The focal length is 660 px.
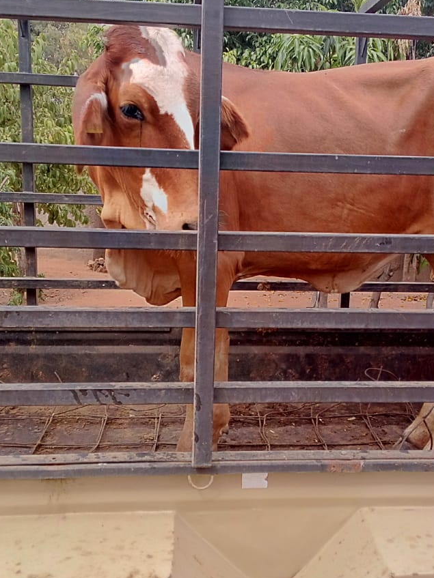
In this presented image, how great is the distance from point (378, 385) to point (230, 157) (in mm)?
868

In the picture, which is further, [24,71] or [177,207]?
[24,71]

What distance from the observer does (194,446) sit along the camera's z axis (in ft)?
6.55

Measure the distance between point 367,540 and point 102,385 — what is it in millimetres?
954

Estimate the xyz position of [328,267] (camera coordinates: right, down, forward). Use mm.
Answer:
(642, -122, 3761)

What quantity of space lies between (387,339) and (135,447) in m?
1.67

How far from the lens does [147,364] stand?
3.96 m

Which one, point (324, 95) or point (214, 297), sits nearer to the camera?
point (214, 297)

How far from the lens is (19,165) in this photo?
21.4 ft

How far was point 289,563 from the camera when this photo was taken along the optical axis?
2.16 m

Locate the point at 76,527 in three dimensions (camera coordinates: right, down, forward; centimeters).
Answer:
(-43, 73, 203)

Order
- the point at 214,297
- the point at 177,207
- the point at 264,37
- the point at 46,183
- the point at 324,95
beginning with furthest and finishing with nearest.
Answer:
1. the point at 264,37
2. the point at 46,183
3. the point at 324,95
4. the point at 177,207
5. the point at 214,297

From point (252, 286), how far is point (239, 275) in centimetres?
104

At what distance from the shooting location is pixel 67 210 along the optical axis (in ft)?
27.2

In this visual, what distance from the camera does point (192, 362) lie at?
3.32 metres

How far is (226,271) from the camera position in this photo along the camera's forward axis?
331cm

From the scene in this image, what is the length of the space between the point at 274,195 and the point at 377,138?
2.15 ft

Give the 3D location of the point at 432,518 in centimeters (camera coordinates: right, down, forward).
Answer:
(70, 75, 208)

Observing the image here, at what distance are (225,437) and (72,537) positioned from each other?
1.71 m

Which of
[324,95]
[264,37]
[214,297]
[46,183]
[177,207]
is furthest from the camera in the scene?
[264,37]

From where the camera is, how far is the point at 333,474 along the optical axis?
6.80 ft

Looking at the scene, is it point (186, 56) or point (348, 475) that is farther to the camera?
point (186, 56)

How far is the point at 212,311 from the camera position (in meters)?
1.99
